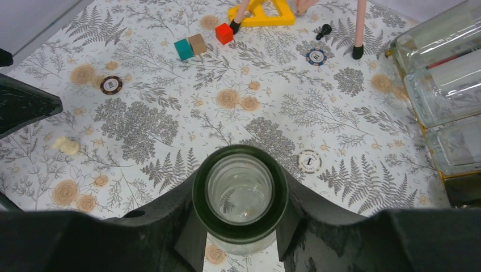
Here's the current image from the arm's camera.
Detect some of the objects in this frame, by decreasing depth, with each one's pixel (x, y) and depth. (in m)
yellow plastic frame: [259, 18]; 0.488 m
black chess pawn: [326, 29]; 0.478 m
blue poker chip: [316, 56]; 0.470 m
red cube: [224, 34]; 0.461 m
wooden cube: [198, 46]; 0.454 m
teal cube: [183, 47]; 0.448 m
black poker chip: [111, 85]; 0.447 m
pink stick: [359, 30]; 0.429 m
white poker chip: [309, 161]; 0.402 m
cream chess piece: [67, 146]; 0.383 m
clear glass container: [456, 30]; 0.378 m
clear glass container: [450, 91]; 0.368 m
clear glass container: [455, 149]; 0.351 m

